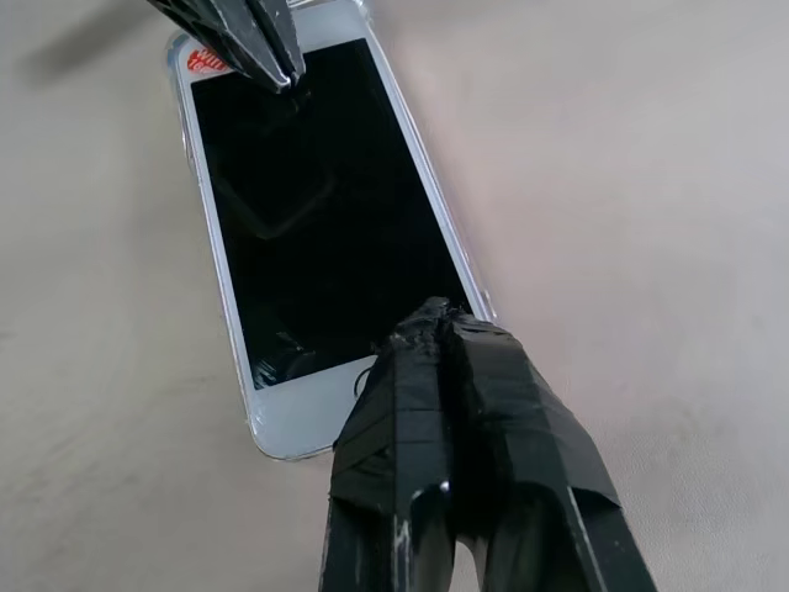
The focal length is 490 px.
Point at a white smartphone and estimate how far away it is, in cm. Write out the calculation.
Position in the image: (333, 233)
Endpoints: (214, 253), (443, 199)
Apparent size = √((443 - 214)² + (253 - 199)²) = 235 px
Physical size ≈ 5.5 cm
Distance = focal length · physical size / apparent size = 490 · 5.5 / 235 = 11.5 cm
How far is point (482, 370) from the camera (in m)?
0.068
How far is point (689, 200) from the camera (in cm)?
11.7
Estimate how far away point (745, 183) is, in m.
0.115
